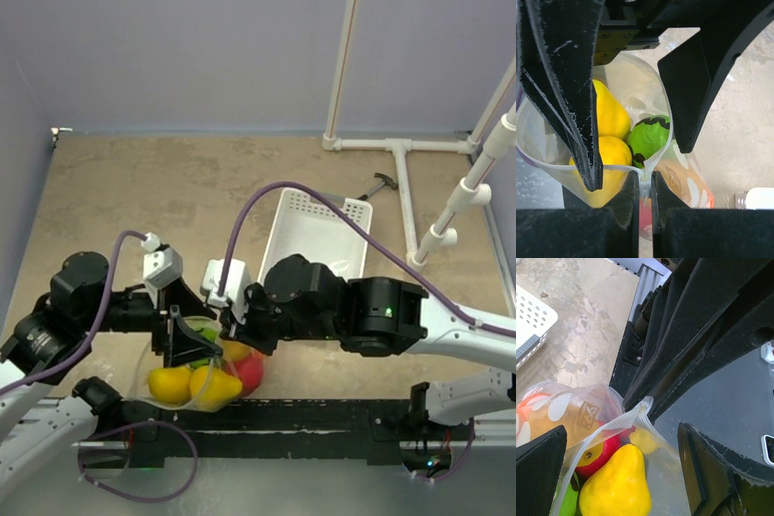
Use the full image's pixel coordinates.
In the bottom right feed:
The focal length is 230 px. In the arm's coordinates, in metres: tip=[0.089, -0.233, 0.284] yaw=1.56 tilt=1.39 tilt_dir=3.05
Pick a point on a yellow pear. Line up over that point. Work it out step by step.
Yellow pear: pixel (613, 484)
Going straight down, the gripper lands at: (625, 426)
Offset right in the picture: about 0.026 m (measured parallel to the ground, though from here the point appears left of the landing spot)
Offset up in the picture: about -0.021 m
Picture right, in the arm's axes = (cos(yaw), sin(yaw)) = (cos(1.56), sin(1.56)) = (0.011, 1.000)
Picture up, in the arm's axes = (-sin(yaw), cos(yaw)) = (-1.000, 0.011)
Move = offset right * picture right + offset up * picture up = 0.026 * (0.011, 1.000) + (-0.021) * (-1.000, 0.011) = (0.021, 0.026) m
Target = tip + move = (0.089, -0.233) + (0.021, 0.026) = (0.110, -0.207) m
Length of the move = sqrt(0.021^2 + 0.026^2) = 0.033 m
Lined up already (within 0.02 m)? 0.033 >= 0.02, so no
